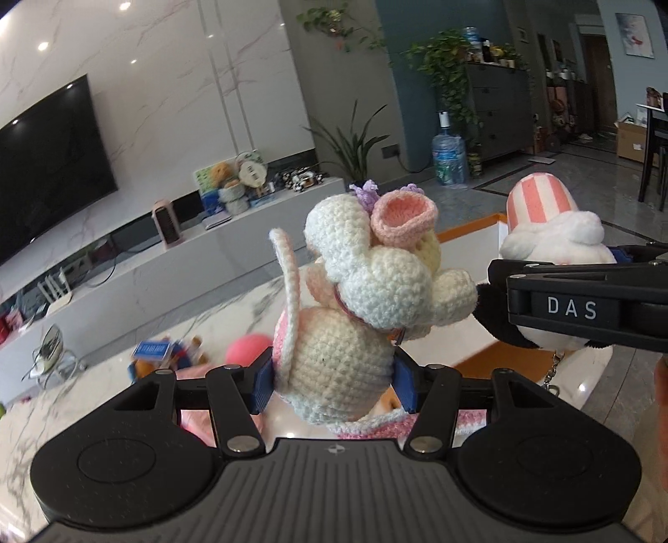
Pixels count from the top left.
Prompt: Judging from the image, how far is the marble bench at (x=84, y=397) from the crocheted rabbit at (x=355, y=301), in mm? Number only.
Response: 622

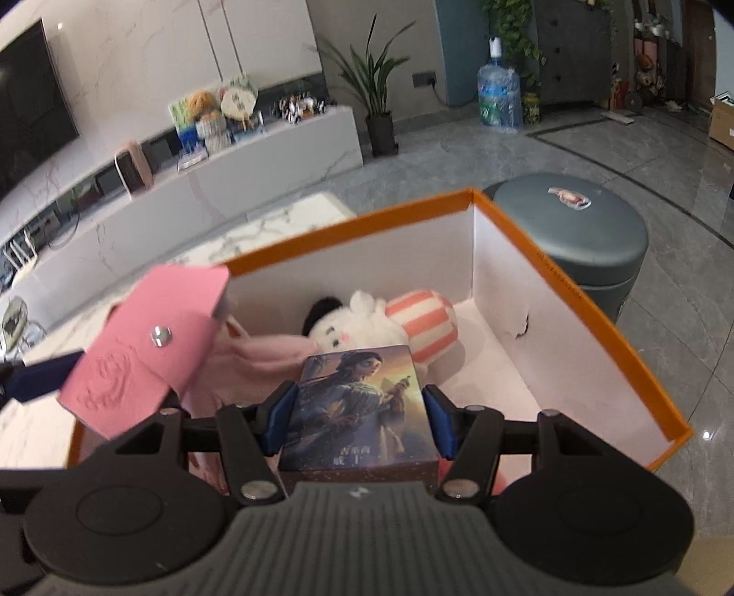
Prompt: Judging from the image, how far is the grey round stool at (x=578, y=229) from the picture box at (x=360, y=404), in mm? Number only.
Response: 378

